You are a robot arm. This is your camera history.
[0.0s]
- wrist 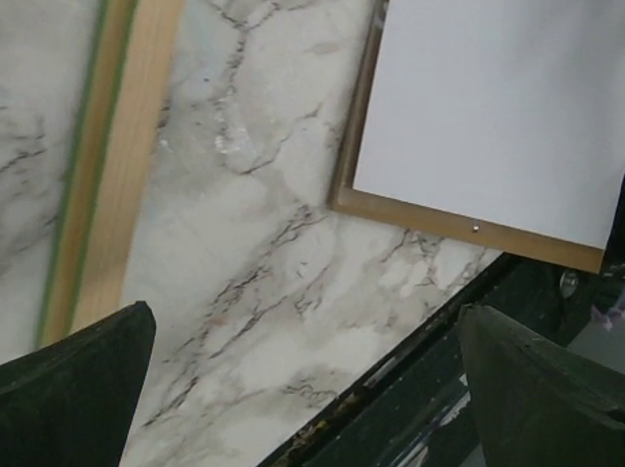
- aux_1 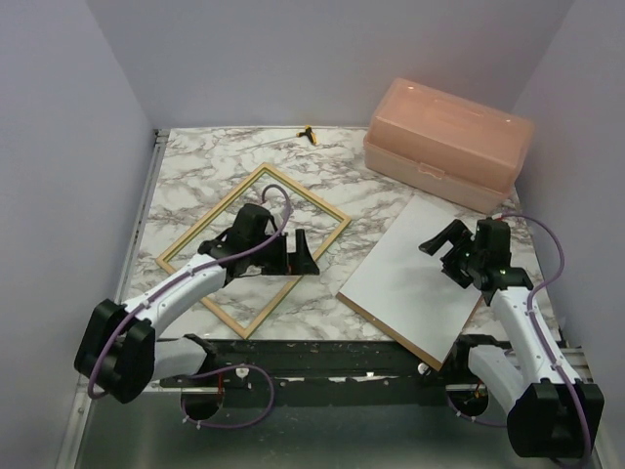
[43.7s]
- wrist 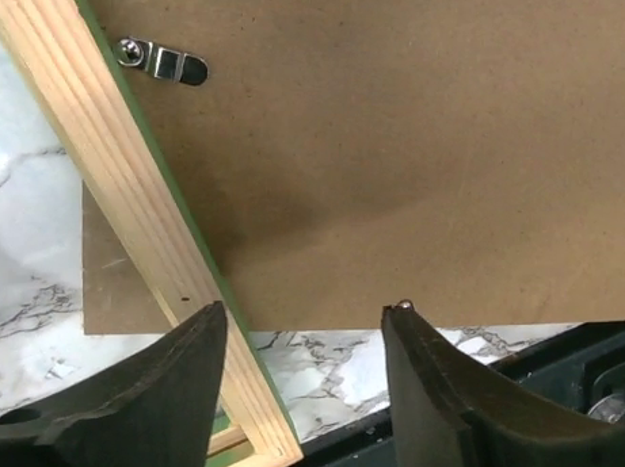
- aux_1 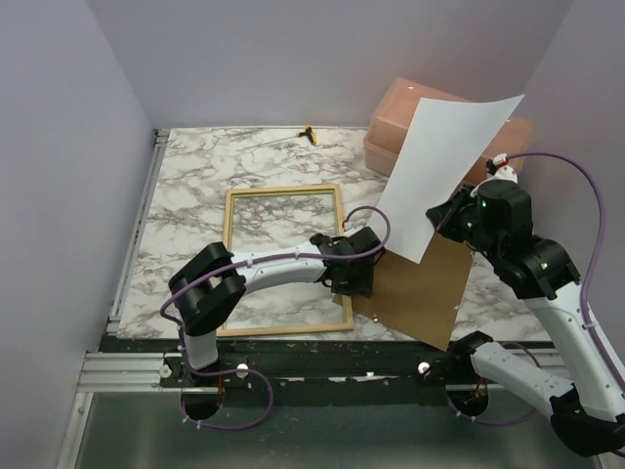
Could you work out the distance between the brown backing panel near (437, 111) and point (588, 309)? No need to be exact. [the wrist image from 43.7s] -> About 14 centimetres.
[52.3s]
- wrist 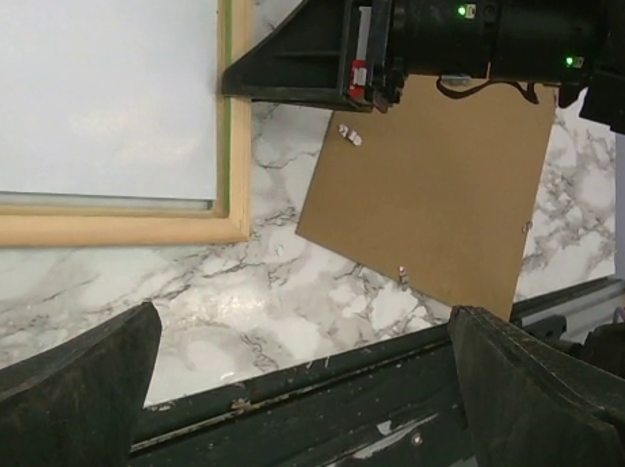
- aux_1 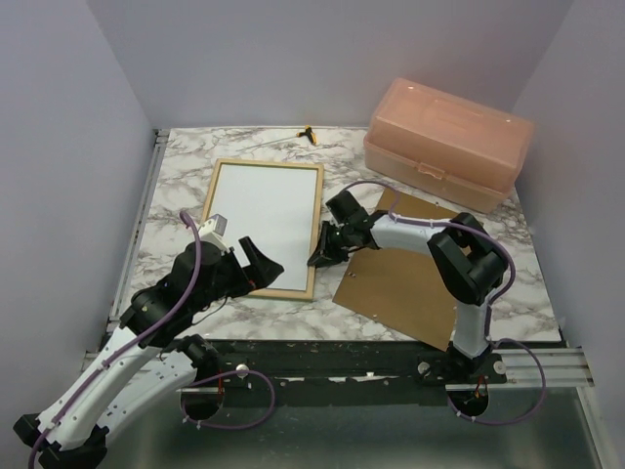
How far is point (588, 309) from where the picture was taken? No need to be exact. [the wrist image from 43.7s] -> About 24 centimetres.
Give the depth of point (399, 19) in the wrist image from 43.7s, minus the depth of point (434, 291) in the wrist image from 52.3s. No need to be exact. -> -34 centimetres.
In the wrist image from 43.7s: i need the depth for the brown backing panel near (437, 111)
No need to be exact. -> About 17 centimetres.
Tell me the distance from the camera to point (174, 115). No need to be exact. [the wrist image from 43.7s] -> About 15 centimetres.
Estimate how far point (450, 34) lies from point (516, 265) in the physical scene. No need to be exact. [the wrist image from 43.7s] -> About 10 centimetres.
